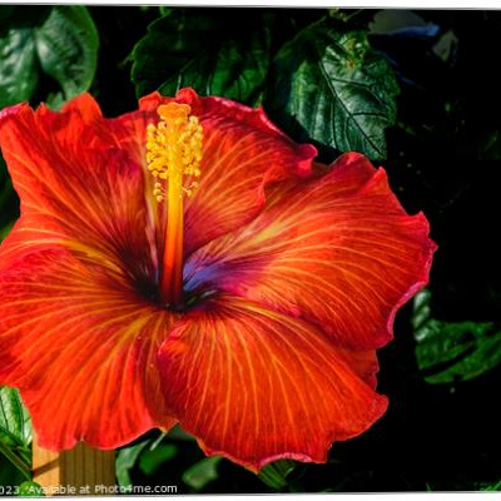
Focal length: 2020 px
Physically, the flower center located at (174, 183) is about 6.4 centimeters in length.
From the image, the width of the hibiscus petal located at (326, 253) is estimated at 5.5 centimeters.
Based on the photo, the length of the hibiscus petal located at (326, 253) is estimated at 7.9 centimeters.
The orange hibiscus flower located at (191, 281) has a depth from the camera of 64.9 centimeters.
